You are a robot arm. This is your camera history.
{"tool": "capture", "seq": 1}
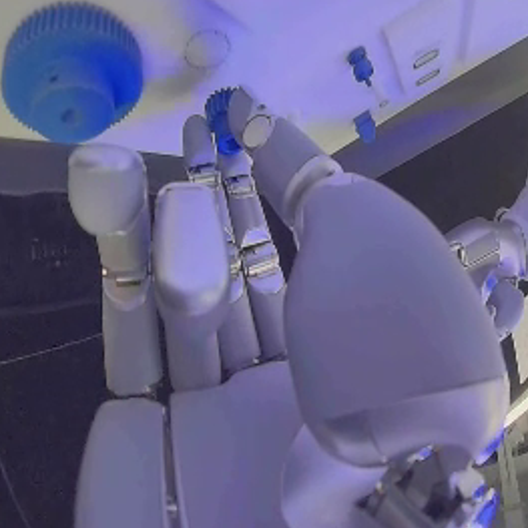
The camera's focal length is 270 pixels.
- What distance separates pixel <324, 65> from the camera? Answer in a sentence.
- I'd say 15.5 cm.
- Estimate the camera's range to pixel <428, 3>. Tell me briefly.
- Roughly 11.0 cm from the viewpoint.
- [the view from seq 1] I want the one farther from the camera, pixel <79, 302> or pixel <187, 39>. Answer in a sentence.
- I'd go with pixel <79, 302>.
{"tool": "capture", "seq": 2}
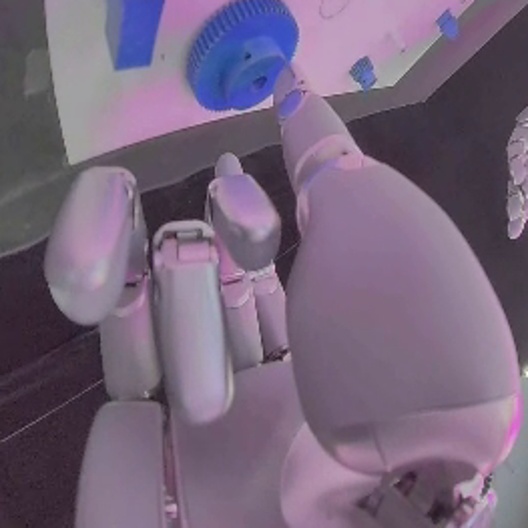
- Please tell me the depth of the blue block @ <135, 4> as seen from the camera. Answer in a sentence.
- It's 5.0 cm away.
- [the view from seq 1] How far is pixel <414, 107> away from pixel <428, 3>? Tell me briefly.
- roughly 19.7 cm
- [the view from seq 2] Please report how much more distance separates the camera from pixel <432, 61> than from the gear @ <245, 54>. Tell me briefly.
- Estimated 22.3 cm.
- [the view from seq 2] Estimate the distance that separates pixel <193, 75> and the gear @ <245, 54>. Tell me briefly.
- 2.6 cm or so.
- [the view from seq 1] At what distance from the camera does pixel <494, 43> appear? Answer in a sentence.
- It's 16.3 cm away.
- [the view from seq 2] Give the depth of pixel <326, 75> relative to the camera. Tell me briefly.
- 20.7 cm.
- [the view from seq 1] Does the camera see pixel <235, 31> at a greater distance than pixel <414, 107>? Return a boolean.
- false
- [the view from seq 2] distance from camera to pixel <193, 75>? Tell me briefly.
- Estimated at 11.1 cm.
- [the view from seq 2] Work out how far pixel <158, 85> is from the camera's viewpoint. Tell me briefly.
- 11.6 cm, roughly.
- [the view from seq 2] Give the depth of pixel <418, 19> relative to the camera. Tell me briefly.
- Looks like 18.7 cm.
